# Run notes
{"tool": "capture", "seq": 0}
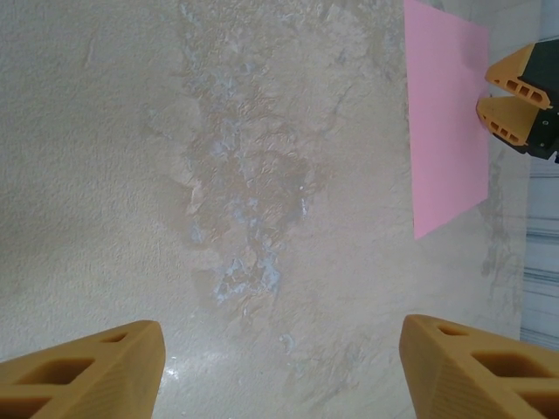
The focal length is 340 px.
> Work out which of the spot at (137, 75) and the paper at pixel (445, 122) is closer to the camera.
the spot at (137, 75)
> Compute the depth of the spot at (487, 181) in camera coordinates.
roughly 16 inches
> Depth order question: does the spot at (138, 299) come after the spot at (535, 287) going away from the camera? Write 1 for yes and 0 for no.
0
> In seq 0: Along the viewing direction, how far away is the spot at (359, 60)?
roughly 9 inches
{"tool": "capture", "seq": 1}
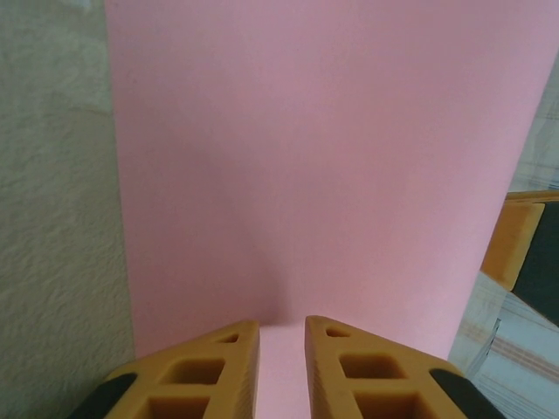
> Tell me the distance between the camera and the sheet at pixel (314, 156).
roughly 3 inches
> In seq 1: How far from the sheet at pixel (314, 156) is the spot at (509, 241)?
roughly 4 inches
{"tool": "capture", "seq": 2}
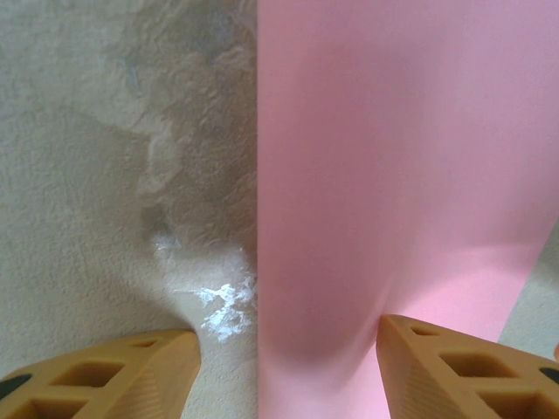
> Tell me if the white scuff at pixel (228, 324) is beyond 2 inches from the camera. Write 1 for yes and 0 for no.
1
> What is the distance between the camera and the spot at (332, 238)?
roughly 3 inches
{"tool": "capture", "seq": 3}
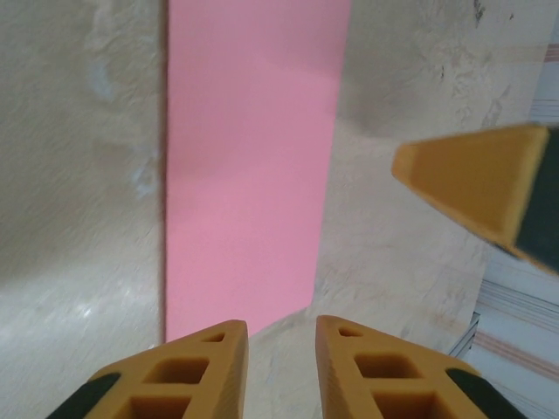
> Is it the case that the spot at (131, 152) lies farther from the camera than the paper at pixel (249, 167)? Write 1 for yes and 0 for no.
0
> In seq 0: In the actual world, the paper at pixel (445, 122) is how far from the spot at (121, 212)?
roughly 12 inches
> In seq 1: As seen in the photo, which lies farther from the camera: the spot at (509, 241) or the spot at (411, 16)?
the spot at (509, 241)
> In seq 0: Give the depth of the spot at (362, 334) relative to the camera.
roughly 10 inches
